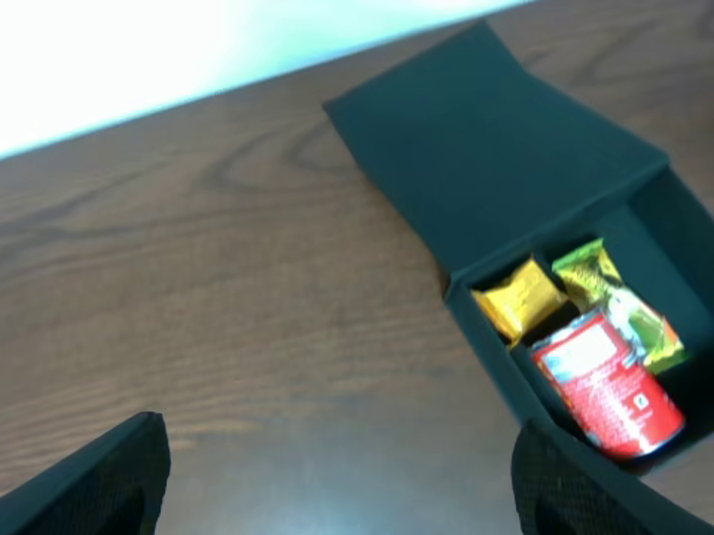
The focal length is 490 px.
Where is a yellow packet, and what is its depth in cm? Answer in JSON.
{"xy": [519, 302], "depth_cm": 41.3}
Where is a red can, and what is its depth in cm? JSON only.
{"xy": [625, 413], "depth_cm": 34.7}
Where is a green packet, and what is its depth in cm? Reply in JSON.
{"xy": [586, 269], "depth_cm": 41.0}
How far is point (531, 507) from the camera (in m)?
0.09
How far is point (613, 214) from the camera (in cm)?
45.0
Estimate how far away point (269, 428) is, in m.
0.44
